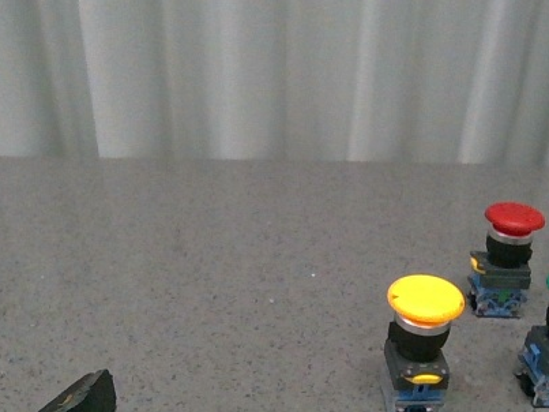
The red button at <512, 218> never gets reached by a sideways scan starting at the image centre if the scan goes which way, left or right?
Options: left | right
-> left
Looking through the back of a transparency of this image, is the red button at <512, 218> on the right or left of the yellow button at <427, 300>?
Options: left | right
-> left
